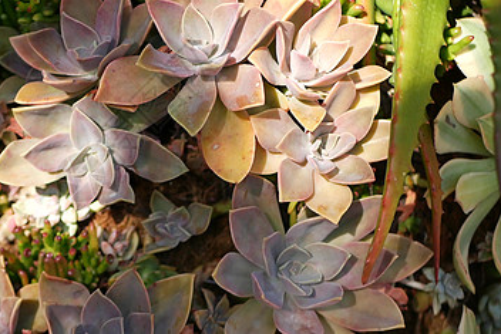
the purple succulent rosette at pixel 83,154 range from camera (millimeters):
616
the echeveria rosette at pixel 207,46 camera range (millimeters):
600
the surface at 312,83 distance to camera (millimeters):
603
